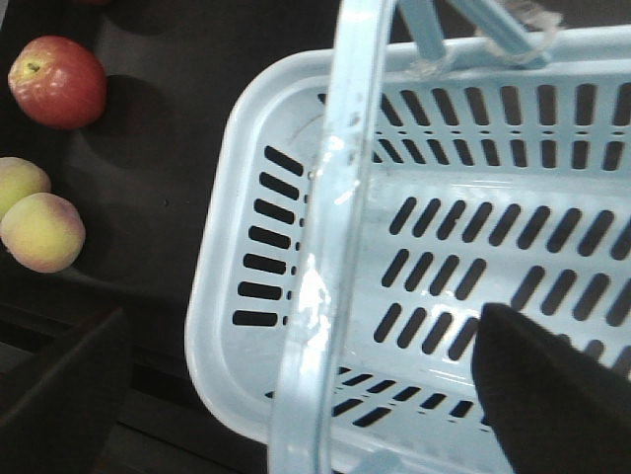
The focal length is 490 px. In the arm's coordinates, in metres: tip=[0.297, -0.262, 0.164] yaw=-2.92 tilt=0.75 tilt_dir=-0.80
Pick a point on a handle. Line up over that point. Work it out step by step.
Handle: at (336, 197)
Going straight down, the gripper lands at: (305, 337)
Gap right in the image ≈ 0.010 m
Gap up in the image ≈ 0.034 m
Image right, in the arm's axes = (cos(yaw), sin(yaw)) = (cos(-2.92), sin(-2.92)) = (-0.976, -0.220)
Image up, in the arm's axes = (-sin(yaw), cos(yaw)) = (0.220, -0.976)
Move = gap right × image right + gap up × image up = 0.010 × (-0.976, -0.220) + 0.034 × (0.220, -0.976) = (-0.002, -0.035) m
Goal = tip + move = (0.297, -0.262) + (-0.002, -0.035) = (0.295, -0.297) m
Distance to move = √((-0.002)² + (-0.035)²) = 0.035 m
Already lined up (within 0.02 m)? 0.035 ≥ 0.02, so no
